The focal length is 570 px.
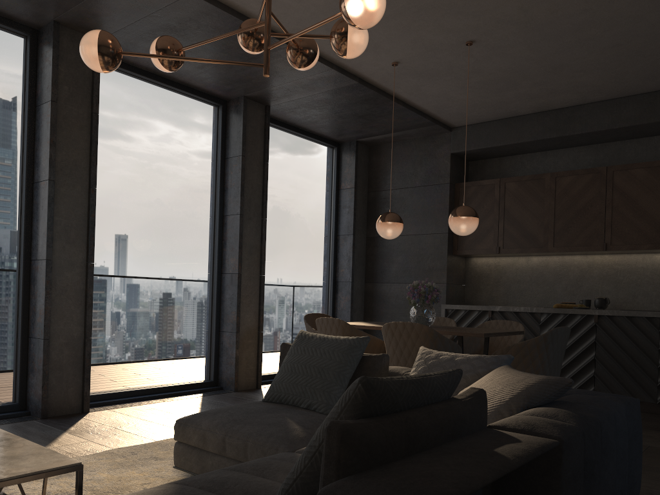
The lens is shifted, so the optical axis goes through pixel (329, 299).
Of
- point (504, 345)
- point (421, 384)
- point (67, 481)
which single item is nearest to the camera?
point (421, 384)

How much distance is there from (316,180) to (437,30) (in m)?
2.99

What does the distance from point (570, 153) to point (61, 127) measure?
17.0 feet

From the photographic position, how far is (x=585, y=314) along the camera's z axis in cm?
568

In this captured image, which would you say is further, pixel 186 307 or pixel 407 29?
pixel 186 307

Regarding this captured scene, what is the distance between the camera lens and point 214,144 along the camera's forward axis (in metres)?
5.87

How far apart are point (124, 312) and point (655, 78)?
17.2 ft

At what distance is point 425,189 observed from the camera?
275 inches

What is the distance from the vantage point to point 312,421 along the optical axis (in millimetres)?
2778

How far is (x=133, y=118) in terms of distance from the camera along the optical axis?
16.9 feet

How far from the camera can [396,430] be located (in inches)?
55.9

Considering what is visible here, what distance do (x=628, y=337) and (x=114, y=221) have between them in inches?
192

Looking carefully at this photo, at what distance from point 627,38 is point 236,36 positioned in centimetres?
303

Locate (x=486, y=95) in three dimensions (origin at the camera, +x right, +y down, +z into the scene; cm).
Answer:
(156, -204, 567)

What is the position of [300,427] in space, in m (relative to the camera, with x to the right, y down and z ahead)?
(-0.14, 0.60, 2.68)

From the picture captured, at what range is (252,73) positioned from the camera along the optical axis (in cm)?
519

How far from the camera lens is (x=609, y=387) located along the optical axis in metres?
5.55

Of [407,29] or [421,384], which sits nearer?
[421,384]

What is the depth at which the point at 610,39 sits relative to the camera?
4.42 metres

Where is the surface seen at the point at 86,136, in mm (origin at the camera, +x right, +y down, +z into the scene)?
(-1938, -1296, 4534)

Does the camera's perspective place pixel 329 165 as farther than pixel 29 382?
Yes

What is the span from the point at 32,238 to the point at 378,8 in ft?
11.1

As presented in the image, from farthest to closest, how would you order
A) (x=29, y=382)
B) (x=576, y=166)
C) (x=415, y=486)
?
(x=576, y=166) > (x=29, y=382) > (x=415, y=486)
